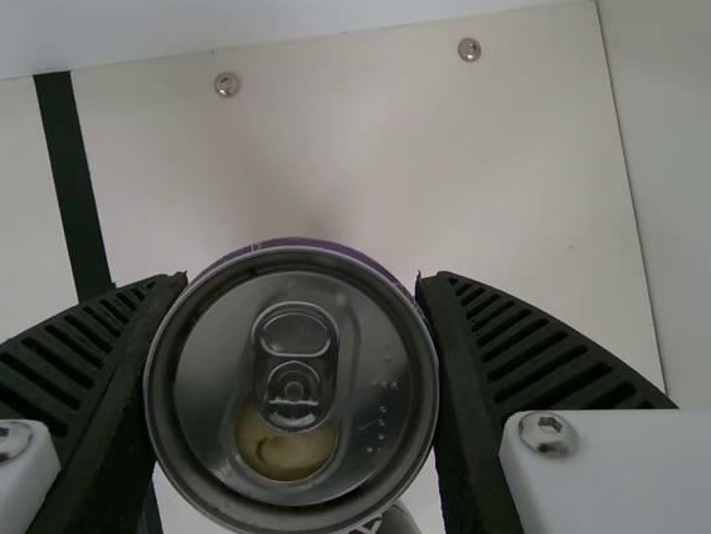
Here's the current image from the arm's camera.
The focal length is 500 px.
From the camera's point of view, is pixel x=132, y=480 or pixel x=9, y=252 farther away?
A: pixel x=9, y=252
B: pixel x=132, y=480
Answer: A
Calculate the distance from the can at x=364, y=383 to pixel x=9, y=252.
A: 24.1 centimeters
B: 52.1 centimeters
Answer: A
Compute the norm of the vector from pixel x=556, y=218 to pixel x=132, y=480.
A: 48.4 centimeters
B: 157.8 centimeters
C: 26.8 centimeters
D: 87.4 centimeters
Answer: C
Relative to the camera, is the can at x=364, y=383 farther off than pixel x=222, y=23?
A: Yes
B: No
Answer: B
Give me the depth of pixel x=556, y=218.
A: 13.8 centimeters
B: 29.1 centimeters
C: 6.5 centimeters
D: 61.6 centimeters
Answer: B
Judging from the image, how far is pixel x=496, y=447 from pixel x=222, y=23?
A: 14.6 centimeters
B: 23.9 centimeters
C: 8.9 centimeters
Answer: B
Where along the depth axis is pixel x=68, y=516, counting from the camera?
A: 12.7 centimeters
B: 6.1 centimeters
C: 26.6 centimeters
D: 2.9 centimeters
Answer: B
